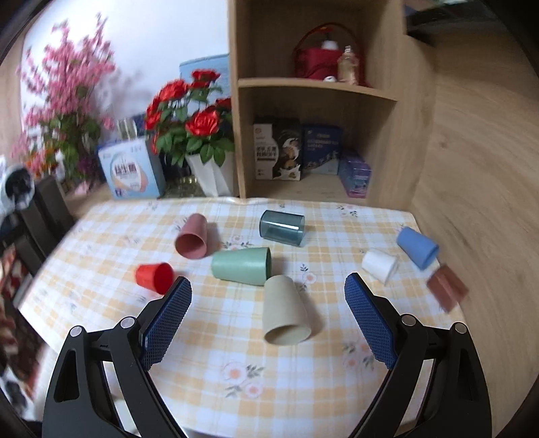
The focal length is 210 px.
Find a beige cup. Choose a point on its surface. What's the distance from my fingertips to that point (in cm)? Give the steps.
Where the fingertips would meet: pixel (267, 281), depth ≈ 12.9 cm
Beige cup: pixel (284, 312), depth ≈ 27.4 cm
Ahead = object depth - fingertip depth = 27.4 - 12.9 = 14.5 cm
Right of the fingertips ≈ 2.6 cm
Down from the fingertips ≈ 8.8 cm
Straight-line distance = √(ahead² + right² + down²) = √(14.5² + 2.6² + 8.8²) = 17.2 cm
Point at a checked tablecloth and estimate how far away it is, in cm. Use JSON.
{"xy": [235, 353], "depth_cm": 28.1}
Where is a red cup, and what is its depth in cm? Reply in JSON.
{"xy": [154, 277], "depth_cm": 33.3}
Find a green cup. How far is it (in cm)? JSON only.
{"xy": [241, 262], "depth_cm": 36.3}
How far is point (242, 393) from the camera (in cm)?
22.7
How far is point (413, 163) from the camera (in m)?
0.480
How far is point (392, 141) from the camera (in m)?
0.461
